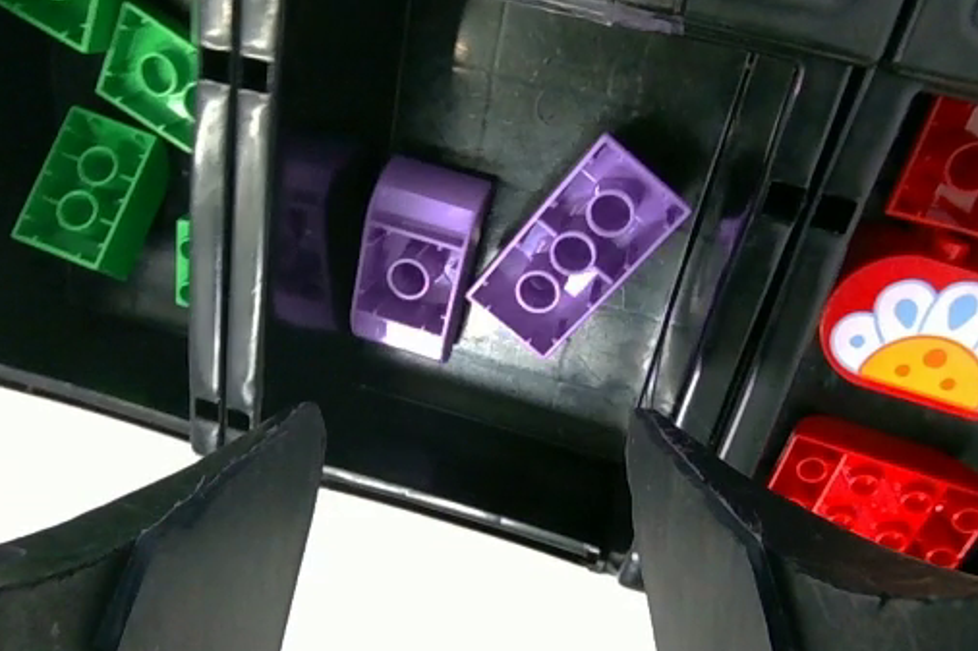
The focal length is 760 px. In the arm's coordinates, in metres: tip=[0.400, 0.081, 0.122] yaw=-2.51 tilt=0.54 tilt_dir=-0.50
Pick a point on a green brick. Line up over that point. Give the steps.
Green brick: at (99, 192)
Going straight down, the gripper lands at: (550, 294)
Gap right in the image ≈ -0.150 m
Gap up in the image ≈ 0.023 m
Image right, in the arm's axes = (cos(yaw), sin(yaw)) = (cos(-2.51), sin(-2.51)) = (-0.807, -0.590)
Image up, in the arm's axes = (-sin(yaw), cos(yaw)) = (0.590, -0.807)
Move = gap right * image right + gap up * image up = -0.150 * (-0.807, -0.590) + 0.023 * (0.590, -0.807) = (0.135, 0.070) m
Target = tip + move = (0.400, 0.081) + (0.135, 0.070) = (0.535, 0.151) m
Length of the move = sqrt(0.135^2 + 0.070^2) = 0.152 m
Lined up before the move (within 0.02 m)? 0.152 >= 0.02, so no
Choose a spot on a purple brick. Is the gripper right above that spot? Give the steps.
Purple brick: at (609, 215)
Going straight down, the gripper lands at: (550, 294)
Gap right in the image ≈ 0.016 m
Gap up in the image ≈ 0.023 m
Image right, in the arm's axes = (cos(yaw), sin(yaw)) = (cos(-2.51), sin(-2.51)) = (-0.807, -0.590)
Image up, in the arm's axes = (-sin(yaw), cos(yaw)) = (0.590, -0.807)
Move = gap right * image right + gap up * image up = 0.016 * (-0.807, -0.590) + 0.023 * (0.590, -0.807) = (0.001, -0.028) m
Target = tip + move = (0.400, 0.081) + (0.001, -0.028) = (0.401, 0.053) m
Length of the move = sqrt(0.001^2 + (-0.028)^2) = 0.028 m
Lined up (within 0.02 m)? 0.028 >= 0.02, so no
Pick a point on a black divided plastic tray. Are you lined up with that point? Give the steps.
Black divided plastic tray: at (373, 55)
Going straight down, the gripper lands at: (550, 294)
Gap right in the image ≈ -0.049 m
Gap up in the image ≈ 0.065 m
Image right, in the arm's axes = (cos(yaw), sin(yaw)) = (cos(-2.51), sin(-2.51)) = (-0.807, -0.590)
Image up, in the arm's axes = (-sin(yaw), cos(yaw)) = (0.590, -0.807)
Move = gap right * image right + gap up * image up = -0.049 * (-0.807, -0.590) + 0.065 * (0.590, -0.807) = (0.078, -0.024) m
Target = tip + move = (0.400, 0.081) + (0.078, -0.024) = (0.478, 0.057) m
Length of the move = sqrt(0.078^2 + (-0.024)^2) = 0.082 m
Lined up (within 0.02 m)? 0.082 >= 0.02, so no
